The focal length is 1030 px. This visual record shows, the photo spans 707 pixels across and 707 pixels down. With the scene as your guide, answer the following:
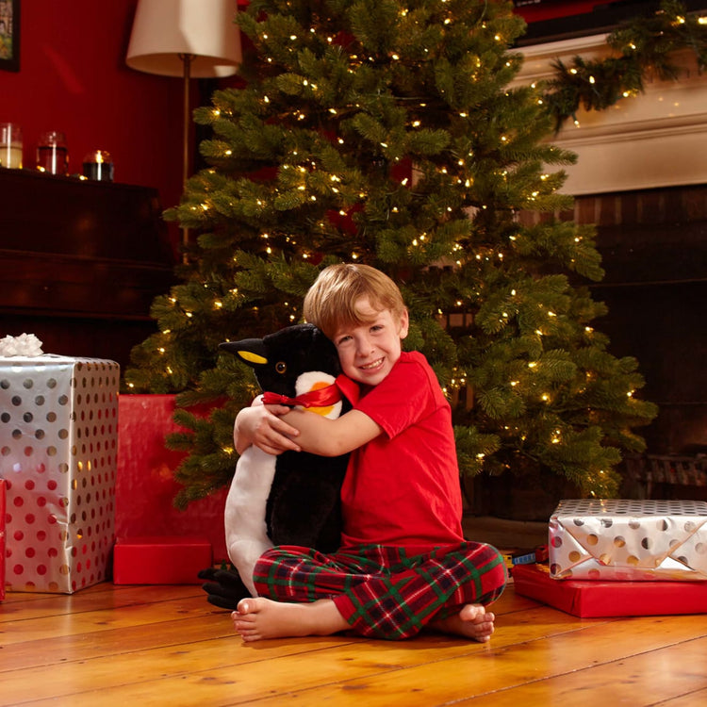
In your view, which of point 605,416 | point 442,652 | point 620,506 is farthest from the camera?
point 605,416

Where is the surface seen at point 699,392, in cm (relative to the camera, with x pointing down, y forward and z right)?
(11, 299, 101)

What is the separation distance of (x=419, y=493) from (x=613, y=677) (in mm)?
479

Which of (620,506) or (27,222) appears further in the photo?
(27,222)

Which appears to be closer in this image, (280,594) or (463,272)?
(280,594)

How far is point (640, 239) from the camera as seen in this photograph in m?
3.04

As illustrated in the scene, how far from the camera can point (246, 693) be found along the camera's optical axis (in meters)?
1.41

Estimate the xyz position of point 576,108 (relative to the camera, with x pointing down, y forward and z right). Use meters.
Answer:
(-0.71, 2.99, 0.65)

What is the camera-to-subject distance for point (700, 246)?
2947mm

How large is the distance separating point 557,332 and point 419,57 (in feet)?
2.31

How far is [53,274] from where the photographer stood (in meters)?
3.30

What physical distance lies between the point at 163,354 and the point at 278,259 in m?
0.42

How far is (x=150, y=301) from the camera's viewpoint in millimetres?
3502

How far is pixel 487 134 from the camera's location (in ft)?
7.64

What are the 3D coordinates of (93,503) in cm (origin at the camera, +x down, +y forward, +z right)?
(33, 224, -56)

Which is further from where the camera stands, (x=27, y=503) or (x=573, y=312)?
(x=573, y=312)

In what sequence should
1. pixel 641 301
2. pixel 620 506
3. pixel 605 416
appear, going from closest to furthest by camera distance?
pixel 620 506, pixel 605 416, pixel 641 301

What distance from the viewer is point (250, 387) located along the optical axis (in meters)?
2.24

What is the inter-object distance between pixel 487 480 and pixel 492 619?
1.43 m

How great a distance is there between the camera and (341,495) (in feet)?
6.27

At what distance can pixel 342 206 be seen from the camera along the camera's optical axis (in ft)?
7.59

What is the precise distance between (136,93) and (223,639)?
9.72 ft

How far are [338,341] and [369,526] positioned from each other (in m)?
0.34
